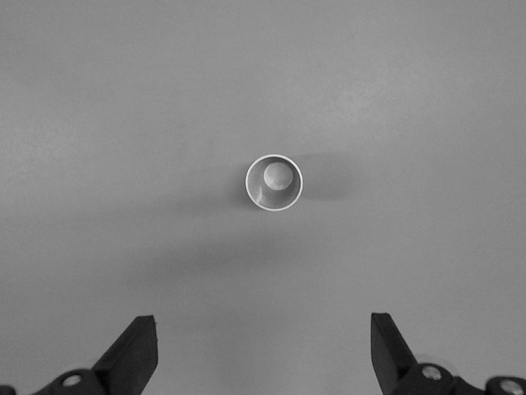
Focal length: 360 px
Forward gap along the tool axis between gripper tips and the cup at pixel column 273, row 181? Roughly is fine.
about 17 inches
